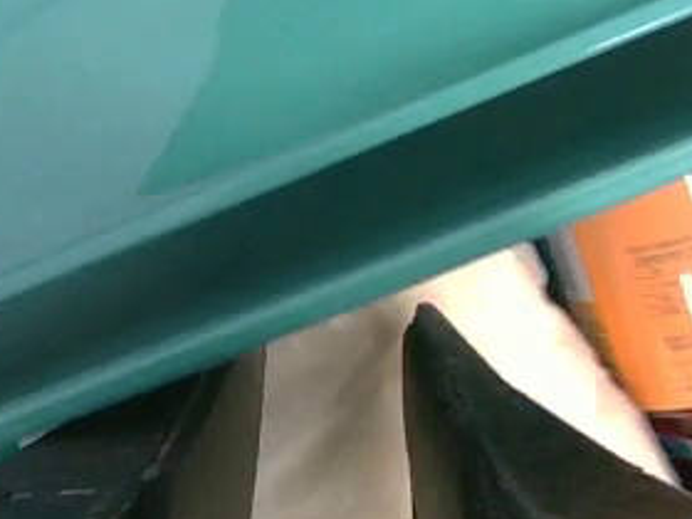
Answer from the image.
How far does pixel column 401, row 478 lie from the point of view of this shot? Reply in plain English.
The distance from the camera to pixel column 401, row 478 is 171 mm.
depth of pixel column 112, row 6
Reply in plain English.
Pixel column 112, row 6 sits 98 mm from the camera.
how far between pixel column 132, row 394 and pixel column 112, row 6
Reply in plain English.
Going straight from pixel column 132, row 394 to pixel column 112, row 6 covers 39 mm.
